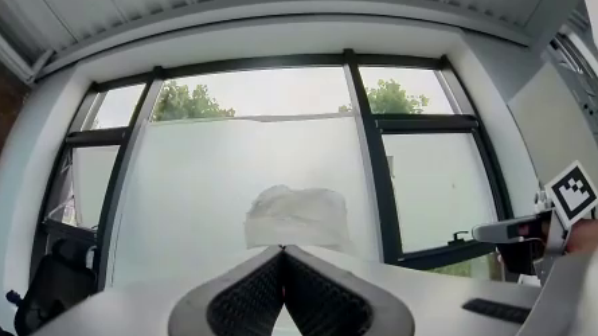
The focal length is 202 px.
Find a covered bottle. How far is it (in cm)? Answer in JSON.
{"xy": [297, 214], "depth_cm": 44.7}
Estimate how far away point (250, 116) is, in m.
1.410
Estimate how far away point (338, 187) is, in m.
1.123
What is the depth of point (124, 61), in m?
1.539
